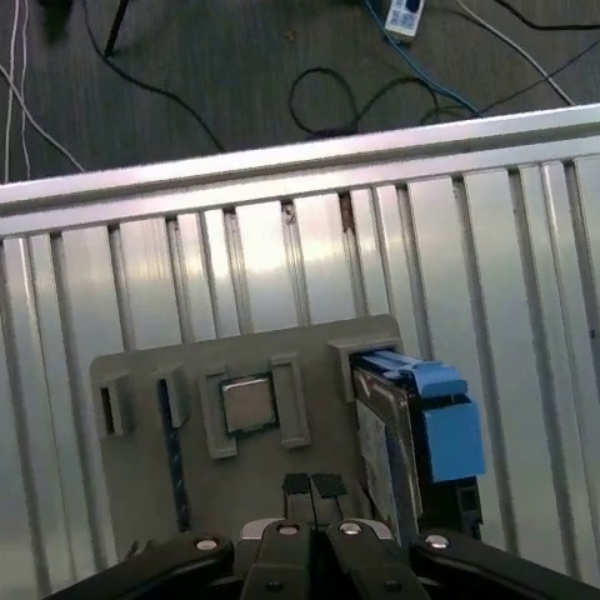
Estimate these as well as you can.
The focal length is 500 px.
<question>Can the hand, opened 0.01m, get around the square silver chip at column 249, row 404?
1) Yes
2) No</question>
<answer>2) No</answer>
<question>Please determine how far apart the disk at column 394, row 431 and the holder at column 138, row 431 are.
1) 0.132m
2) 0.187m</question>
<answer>2) 0.187m</answer>
